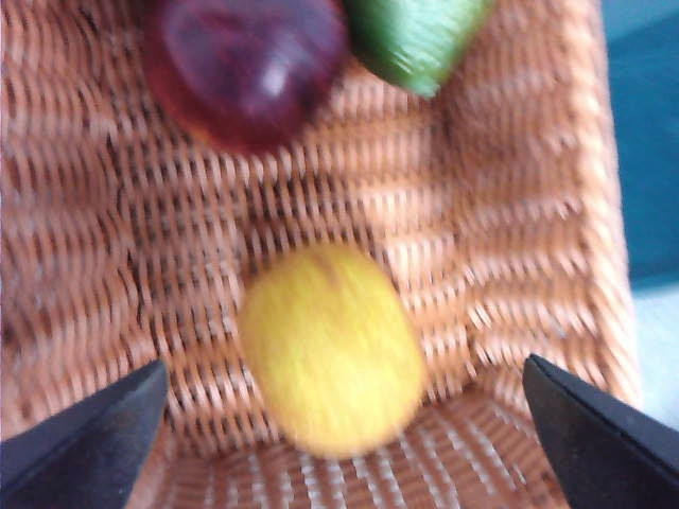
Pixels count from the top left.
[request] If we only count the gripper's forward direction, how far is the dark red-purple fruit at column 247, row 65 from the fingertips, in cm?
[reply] I'd say 3.5 cm.
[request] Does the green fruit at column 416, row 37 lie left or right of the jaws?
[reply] I'd say right.
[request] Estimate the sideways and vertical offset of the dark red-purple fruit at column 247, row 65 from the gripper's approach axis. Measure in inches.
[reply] The sideways and vertical offset from the gripper's axis to the dark red-purple fruit at column 247, row 65 is 1.1 in to the left and 2.9 in up.
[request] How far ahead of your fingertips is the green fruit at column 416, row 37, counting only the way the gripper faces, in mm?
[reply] Approximately 60 mm.
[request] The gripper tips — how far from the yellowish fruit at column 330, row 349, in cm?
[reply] The gap is 2.6 cm.
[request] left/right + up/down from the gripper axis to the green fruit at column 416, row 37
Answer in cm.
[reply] To line the gripper up with the green fruit at column 416, row 37 in its own frame, it should move 2.0 cm to the right and 8.2 cm up.
